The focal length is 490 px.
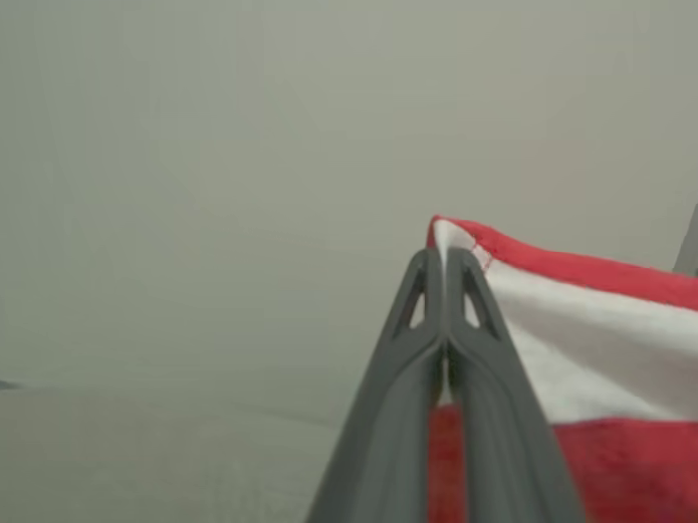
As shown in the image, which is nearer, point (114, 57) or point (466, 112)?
point (466, 112)

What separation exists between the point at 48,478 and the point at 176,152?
38.4 centimetres

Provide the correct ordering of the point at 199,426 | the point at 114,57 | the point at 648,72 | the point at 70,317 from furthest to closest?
the point at 70,317 → the point at 114,57 → the point at 648,72 → the point at 199,426

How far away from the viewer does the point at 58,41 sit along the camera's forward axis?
604 millimetres

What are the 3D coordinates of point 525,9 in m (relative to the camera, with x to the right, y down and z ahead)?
(0.178, -0.260, 0.472)

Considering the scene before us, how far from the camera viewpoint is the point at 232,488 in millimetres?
334

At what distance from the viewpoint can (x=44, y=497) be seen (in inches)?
12.80

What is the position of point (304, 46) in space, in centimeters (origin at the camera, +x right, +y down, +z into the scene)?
(-4.7, -23.1, 54.1)

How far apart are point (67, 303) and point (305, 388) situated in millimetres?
342

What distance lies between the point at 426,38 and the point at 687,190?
1.112 feet

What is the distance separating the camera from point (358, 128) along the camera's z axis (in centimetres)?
56.0

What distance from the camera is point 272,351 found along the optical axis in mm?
700

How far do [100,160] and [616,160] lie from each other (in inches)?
23.75

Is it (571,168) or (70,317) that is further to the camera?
(70,317)

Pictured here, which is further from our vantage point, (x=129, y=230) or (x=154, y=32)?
(x=129, y=230)

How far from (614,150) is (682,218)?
11.8 cm

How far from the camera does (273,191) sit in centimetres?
61.2

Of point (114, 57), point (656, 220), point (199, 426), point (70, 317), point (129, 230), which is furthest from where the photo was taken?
point (70, 317)

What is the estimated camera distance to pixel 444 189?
56.2cm

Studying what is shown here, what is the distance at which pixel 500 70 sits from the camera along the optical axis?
50.0 centimetres

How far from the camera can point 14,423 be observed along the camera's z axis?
39.0 centimetres

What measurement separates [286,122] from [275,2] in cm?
12.6

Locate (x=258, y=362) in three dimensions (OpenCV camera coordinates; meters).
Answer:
(-0.116, 0.135, 0.713)
